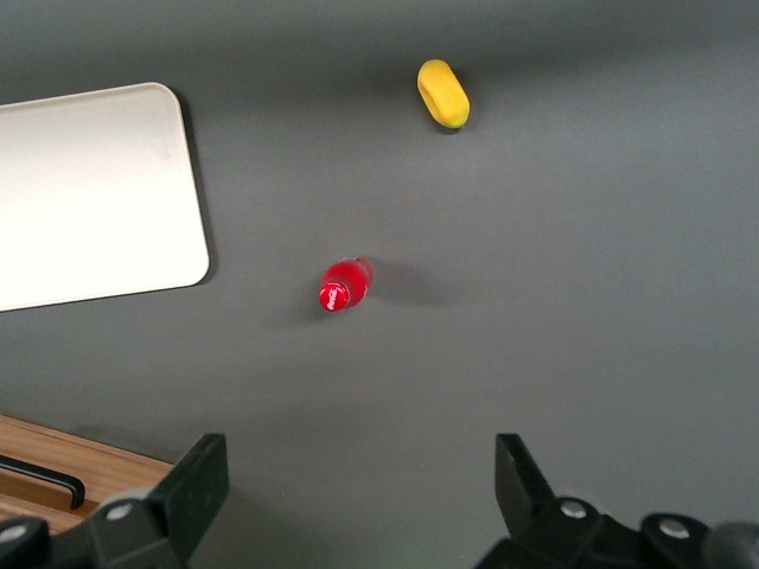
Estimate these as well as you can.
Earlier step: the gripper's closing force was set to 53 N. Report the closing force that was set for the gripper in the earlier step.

The closing force was set to 53 N.

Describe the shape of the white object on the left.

The visible part looks like a flat rectangle with rounded corners.

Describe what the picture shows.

A robot gripper is over a grey surface with a small red bottle, a yellow banana-like object, a white rounded-corner panel and part of a wooden item with a black handle.

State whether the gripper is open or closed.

The gripper is open.

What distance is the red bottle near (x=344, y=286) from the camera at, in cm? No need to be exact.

approx. 47 centimetres

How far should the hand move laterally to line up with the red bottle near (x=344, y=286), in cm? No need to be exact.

left: 3 centimetres

